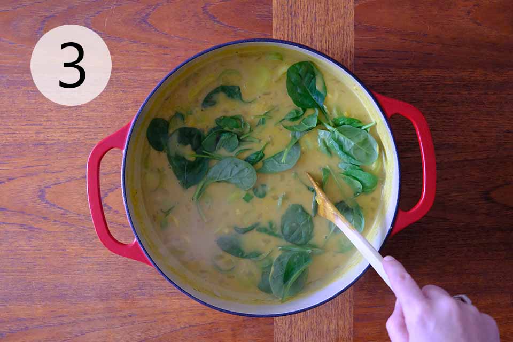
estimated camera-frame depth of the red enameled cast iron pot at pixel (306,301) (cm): 71.1
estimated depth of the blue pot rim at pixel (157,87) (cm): 63.9
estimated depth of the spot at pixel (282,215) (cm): 71.4
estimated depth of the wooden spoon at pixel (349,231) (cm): 65.4
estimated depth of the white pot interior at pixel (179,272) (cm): 72.3
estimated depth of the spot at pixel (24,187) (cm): 72.7
